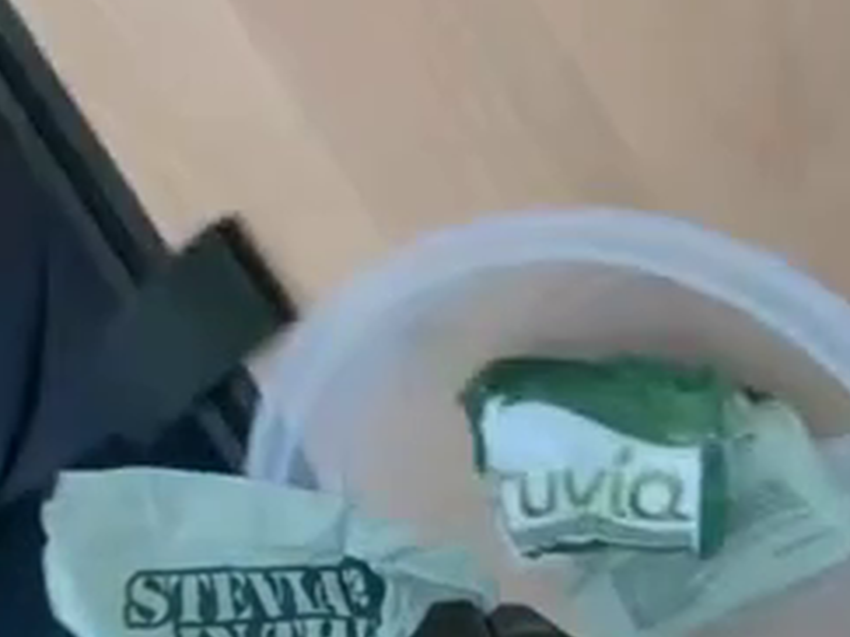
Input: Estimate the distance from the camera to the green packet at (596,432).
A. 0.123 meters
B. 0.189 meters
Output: B.
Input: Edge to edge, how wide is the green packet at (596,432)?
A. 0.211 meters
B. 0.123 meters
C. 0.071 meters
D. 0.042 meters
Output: D.
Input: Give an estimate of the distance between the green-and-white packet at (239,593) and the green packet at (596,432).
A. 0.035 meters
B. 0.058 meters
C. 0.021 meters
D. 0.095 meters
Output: D.
